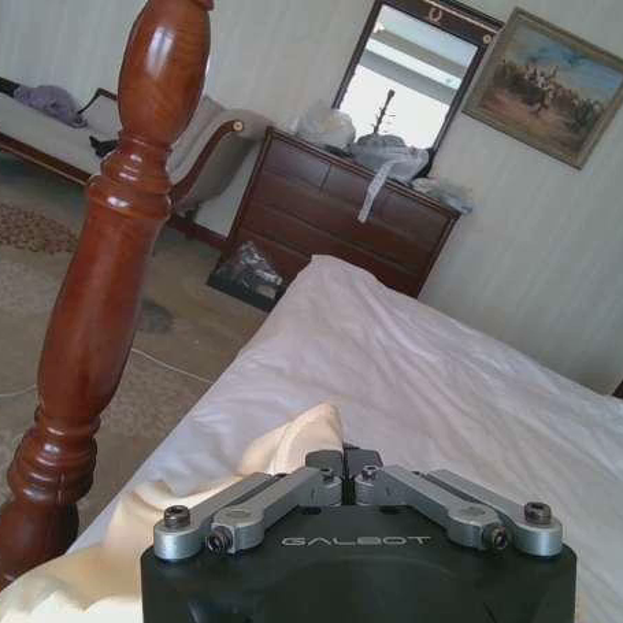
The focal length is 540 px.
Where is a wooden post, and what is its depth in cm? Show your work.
Position in the image: (91, 334)
Edges: (60, 295), (137, 317)
Span in pixels = sqrt((137 - 60)**2 + (317 - 295)**2) = 80 px
True span ~ 8.6 cm
Distance from the camera = focal length * true span / span in pixels = 540 * 8.6 / 80 = 58.0 cm
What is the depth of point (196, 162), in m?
2.80
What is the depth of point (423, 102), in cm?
322.3
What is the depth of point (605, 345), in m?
3.58
